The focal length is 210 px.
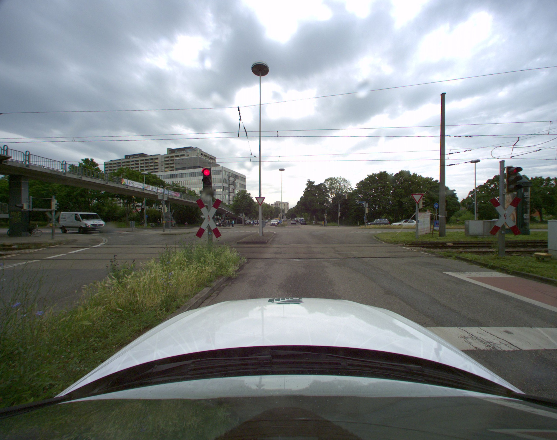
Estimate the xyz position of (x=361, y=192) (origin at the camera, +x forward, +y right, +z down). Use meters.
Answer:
(56.42, 21.49, -7.01)

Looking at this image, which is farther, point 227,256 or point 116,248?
point 116,248

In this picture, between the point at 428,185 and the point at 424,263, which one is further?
the point at 428,185

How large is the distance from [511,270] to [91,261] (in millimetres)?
13557

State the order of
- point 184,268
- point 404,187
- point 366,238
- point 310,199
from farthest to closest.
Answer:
point 310,199 → point 404,187 → point 366,238 → point 184,268

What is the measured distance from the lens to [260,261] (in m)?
7.58

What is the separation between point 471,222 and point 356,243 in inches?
375

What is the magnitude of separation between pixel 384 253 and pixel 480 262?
317 centimetres

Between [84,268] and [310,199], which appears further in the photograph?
[310,199]

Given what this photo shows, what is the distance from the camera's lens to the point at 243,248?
437 inches

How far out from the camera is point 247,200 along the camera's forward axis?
51137 millimetres

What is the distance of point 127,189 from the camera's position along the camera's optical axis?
2682 cm

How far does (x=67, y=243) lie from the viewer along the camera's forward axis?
14577 millimetres

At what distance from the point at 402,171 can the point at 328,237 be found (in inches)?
1876

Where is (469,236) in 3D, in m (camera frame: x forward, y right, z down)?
(15.50, 13.89, 1.29)

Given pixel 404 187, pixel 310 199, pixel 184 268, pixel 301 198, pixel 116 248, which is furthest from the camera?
pixel 301 198

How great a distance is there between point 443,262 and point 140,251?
43.4 ft

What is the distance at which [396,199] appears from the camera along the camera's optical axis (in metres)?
50.7

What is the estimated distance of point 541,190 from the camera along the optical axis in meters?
46.8

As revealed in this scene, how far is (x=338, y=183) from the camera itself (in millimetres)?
66836

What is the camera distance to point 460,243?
13.6 metres

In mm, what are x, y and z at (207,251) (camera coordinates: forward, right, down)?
(6126, -2209, 955)

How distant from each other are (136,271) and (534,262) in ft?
35.8
